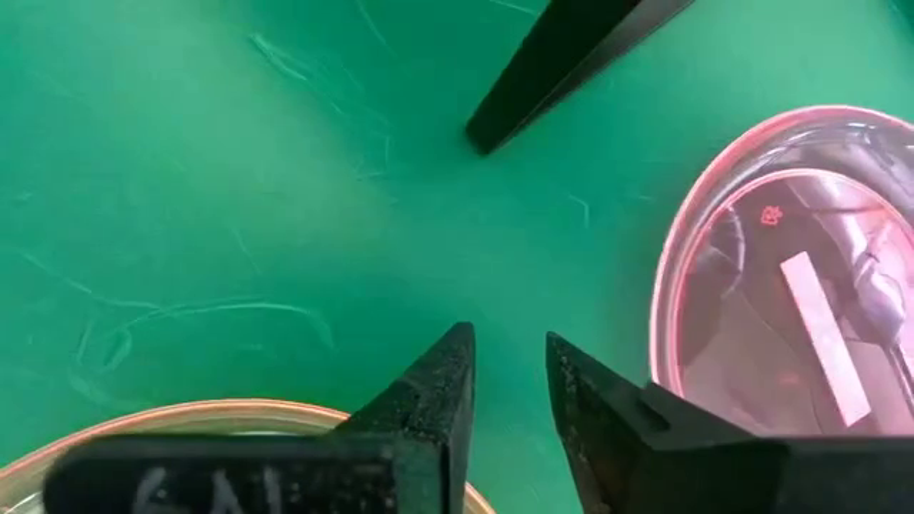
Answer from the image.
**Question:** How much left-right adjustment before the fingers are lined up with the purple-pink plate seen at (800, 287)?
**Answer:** 10.4 cm to the right

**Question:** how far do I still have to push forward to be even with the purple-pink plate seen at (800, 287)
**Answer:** 4.5 cm

